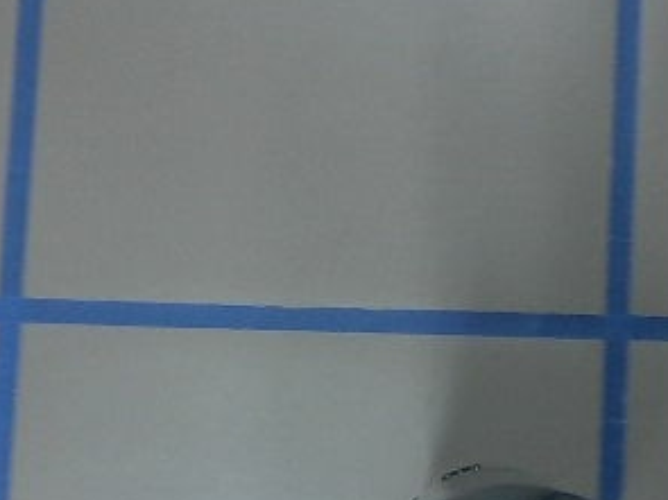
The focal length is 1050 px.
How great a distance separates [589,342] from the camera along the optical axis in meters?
0.407

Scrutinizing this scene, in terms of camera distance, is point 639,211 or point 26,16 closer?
point 639,211

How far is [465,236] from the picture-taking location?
418 mm

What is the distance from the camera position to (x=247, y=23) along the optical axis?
43.8 cm

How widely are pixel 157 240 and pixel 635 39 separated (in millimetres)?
209

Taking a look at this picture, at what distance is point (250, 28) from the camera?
438 mm

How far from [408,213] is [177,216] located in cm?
9.2

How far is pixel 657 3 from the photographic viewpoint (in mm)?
422

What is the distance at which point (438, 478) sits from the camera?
0.405 metres

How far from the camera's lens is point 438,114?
0.425 metres

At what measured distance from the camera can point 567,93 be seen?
16.57 inches

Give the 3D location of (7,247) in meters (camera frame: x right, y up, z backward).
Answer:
(-0.129, 0.000, -0.436)

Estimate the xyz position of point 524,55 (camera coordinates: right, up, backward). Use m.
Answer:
(0.077, 0.079, -0.425)

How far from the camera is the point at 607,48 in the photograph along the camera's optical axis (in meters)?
0.421

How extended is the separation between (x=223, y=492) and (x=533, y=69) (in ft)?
0.688

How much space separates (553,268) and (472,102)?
7.4 cm

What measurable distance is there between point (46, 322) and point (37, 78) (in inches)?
3.89

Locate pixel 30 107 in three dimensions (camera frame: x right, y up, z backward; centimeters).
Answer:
(-12.0, 5.6, -44.3)

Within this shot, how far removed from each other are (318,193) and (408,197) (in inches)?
1.43

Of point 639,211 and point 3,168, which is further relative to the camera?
point 3,168
